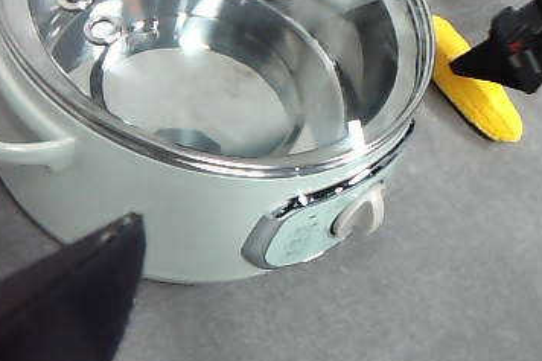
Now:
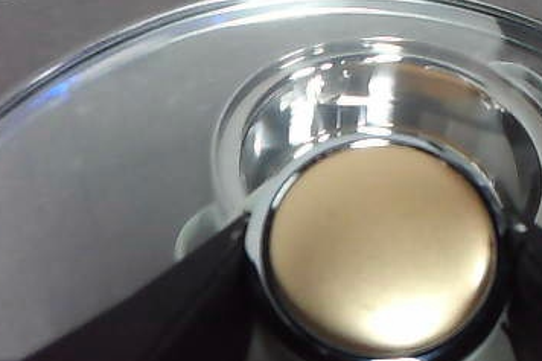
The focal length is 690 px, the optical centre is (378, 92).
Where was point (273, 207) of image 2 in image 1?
moved
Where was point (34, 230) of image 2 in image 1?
out of view
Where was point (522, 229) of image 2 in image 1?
on the gripper
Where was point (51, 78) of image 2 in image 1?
out of view
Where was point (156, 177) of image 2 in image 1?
out of view
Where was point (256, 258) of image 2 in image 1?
moved
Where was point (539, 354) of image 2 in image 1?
on the gripper
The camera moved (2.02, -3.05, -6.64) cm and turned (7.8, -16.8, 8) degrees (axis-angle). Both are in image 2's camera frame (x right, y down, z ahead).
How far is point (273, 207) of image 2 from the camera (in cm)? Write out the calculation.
Same point in image 1: it moved, so can't triangulate
Depth by eye ≈ 10.8 cm
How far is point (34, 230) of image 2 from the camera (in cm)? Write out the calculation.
Same point in image 1: out of view, so can't triangulate
Depth by eye ≈ 54.6 cm
